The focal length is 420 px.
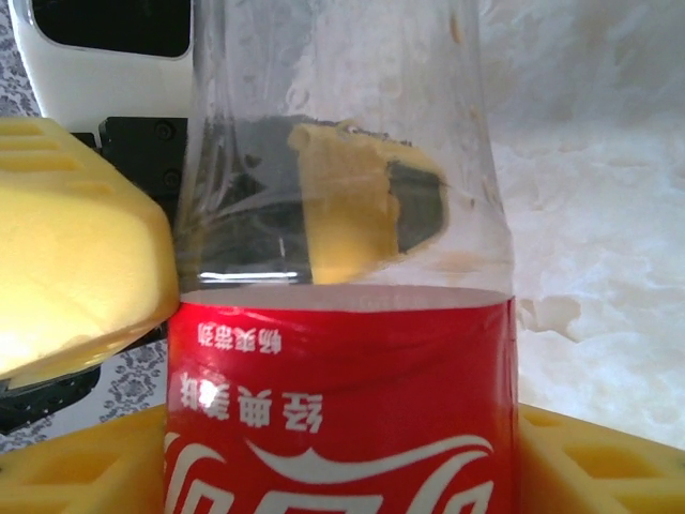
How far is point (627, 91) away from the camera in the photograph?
10.63 inches

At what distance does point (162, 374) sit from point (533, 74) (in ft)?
2.255

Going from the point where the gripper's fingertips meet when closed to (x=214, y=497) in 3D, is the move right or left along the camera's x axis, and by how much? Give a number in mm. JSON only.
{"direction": "left", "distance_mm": 18}

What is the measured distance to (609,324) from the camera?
0.801ft

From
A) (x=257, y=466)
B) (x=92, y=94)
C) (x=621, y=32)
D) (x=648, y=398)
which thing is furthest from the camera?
(x=621, y=32)

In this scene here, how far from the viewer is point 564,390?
253mm

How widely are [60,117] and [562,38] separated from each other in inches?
13.50

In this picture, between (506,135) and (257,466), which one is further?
(506,135)

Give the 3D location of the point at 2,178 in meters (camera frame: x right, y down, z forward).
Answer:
(-0.048, -0.012, 0.058)

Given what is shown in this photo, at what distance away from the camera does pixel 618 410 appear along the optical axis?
0.230 metres

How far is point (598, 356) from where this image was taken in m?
0.244

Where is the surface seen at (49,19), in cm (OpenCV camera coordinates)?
(-8.1, -6.6, 11.5)

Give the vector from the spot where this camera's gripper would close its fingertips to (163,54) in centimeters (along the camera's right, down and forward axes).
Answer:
(-5.7, -10.0, 3.7)

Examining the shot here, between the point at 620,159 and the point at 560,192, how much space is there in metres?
0.039

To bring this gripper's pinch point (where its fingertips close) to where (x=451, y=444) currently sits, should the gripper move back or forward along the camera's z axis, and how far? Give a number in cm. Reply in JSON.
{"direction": "back", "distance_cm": 3.5}

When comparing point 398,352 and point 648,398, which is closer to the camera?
point 398,352

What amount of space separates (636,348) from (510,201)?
0.132 meters

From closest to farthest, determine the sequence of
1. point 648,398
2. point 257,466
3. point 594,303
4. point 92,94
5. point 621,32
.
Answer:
point 257,466, point 92,94, point 648,398, point 594,303, point 621,32

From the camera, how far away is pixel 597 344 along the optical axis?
0.806 feet

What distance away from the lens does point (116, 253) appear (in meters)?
0.057

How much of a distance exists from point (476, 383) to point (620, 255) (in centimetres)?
23.9

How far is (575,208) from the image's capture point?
0.909 feet

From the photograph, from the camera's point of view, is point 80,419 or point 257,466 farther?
point 80,419

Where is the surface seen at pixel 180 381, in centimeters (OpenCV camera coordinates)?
(-2.4, 1.8, 6.2)

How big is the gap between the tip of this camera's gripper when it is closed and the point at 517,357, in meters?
0.223

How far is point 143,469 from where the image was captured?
65mm
